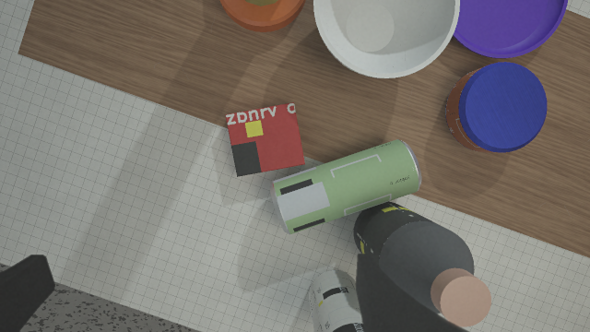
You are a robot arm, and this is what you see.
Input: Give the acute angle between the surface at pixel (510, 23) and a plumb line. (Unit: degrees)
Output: 90
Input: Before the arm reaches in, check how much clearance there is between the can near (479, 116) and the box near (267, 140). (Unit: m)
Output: 0.150
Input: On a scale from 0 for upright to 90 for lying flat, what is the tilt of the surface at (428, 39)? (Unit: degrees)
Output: 29
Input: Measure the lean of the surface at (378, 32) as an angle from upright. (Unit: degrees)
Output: 90
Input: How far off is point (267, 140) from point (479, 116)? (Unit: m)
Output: 0.200
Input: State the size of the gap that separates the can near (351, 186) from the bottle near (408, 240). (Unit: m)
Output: 0.005
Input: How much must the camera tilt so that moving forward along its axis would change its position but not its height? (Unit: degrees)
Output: 86
